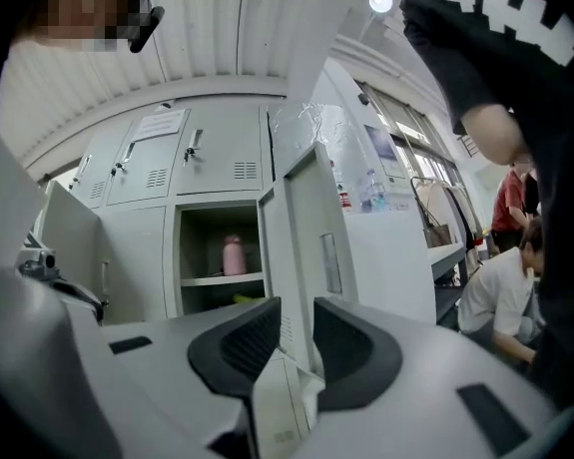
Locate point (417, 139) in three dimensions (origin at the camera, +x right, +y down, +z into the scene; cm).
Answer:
(263.8, -182.9, 216.0)

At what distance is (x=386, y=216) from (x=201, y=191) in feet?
1.973

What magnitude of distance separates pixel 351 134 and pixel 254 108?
0.488 m

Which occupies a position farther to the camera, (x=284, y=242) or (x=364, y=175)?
(x=364, y=175)

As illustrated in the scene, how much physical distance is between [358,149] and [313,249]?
0.640m

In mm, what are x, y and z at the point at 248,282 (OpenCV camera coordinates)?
(-186, 254, 687)

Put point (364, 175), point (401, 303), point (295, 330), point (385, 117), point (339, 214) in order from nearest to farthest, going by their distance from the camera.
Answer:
point (339, 214)
point (295, 330)
point (401, 303)
point (364, 175)
point (385, 117)

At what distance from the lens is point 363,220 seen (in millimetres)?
437

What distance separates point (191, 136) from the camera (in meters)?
0.443

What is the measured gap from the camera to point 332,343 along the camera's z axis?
8.0cm

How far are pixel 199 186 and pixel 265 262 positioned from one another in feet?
0.982

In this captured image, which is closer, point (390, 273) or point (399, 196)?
point (390, 273)

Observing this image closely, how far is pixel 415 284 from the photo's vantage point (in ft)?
1.346

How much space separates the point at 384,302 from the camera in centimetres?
37.5

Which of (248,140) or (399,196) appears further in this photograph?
(399,196)

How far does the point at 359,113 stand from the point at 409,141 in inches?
59.27

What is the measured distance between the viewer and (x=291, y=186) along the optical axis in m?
0.308

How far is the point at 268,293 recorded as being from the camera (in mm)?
371

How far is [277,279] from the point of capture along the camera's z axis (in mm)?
356

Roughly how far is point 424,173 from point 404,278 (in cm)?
279.9

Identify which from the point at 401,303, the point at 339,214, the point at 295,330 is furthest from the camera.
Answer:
the point at 401,303

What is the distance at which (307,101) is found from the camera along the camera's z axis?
1.240 m

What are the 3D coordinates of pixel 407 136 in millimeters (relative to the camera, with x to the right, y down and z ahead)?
(2255, -1751, 2068)
